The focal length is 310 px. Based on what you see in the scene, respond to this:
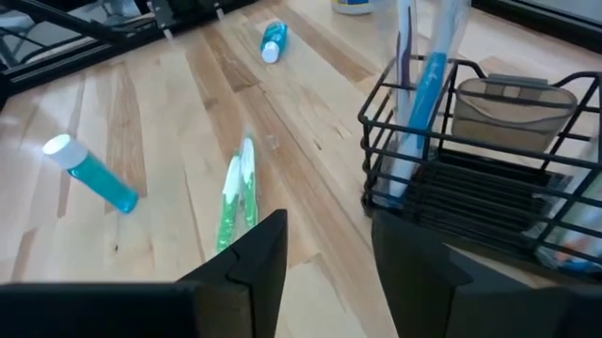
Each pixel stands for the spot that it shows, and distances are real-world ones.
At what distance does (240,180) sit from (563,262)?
249 mm

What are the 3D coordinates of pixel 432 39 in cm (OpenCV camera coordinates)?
(6.9, -6.9, 16.1)

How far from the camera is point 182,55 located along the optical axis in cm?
52.2

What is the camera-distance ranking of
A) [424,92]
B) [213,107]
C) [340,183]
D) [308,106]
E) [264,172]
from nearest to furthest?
[424,92], [340,183], [264,172], [308,106], [213,107]

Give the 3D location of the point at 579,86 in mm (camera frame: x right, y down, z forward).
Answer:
(273, -82, 297)

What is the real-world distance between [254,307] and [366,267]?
0.18 m

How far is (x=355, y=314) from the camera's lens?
20.4 cm

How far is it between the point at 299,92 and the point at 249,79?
88 millimetres

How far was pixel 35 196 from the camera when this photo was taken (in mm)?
353

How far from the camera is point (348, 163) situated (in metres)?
0.29

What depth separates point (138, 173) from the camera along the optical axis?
0.34 meters

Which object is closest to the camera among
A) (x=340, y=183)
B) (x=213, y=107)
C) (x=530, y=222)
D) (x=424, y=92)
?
(x=424, y=92)

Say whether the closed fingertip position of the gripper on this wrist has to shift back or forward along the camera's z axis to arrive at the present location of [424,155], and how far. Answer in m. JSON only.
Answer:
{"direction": "forward", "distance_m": 0.068}

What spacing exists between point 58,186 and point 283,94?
289 mm

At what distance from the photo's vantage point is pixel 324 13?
52.0 cm

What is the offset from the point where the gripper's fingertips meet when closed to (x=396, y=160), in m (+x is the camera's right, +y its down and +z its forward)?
(0.054, -0.025, 0.097)

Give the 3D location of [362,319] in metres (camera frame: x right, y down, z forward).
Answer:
(0.040, 0.099, 0.201)

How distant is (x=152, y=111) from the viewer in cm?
42.5

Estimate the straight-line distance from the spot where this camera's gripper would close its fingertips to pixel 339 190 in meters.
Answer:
0.17

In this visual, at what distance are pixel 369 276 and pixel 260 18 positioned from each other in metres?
0.51

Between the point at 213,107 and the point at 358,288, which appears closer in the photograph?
the point at 358,288

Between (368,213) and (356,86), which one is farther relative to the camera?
(356,86)

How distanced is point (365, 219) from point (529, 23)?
341 mm

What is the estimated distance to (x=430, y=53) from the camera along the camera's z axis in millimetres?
163

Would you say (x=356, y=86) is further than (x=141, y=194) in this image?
Yes

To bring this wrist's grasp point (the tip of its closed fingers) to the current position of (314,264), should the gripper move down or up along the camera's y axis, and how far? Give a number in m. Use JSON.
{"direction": "down", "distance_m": 0.053}

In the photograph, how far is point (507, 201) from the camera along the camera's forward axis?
228 millimetres
